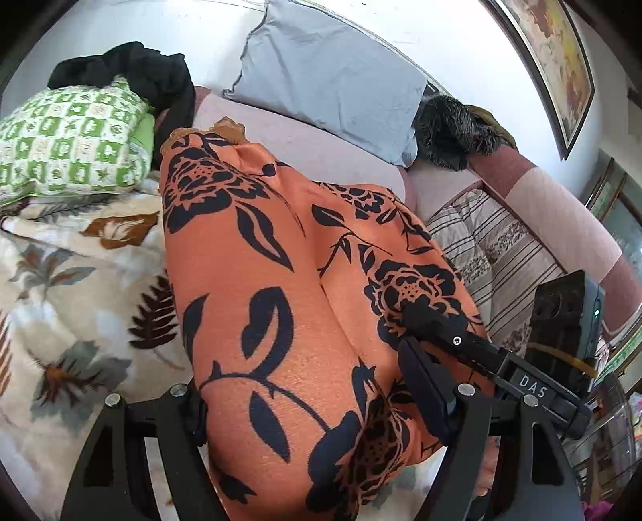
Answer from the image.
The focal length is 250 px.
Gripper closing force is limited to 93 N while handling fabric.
**Question:** How far from the camera would you say the spot at (456, 141) is? A rough figure will do.
**Answer:** Somewhere near 71 cm.

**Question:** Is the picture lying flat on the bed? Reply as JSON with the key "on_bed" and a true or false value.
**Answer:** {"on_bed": false}

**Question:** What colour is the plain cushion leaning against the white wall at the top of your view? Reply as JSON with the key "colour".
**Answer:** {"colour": "grey"}

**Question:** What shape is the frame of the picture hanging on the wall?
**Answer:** Rectangular

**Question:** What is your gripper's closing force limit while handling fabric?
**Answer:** 93 N

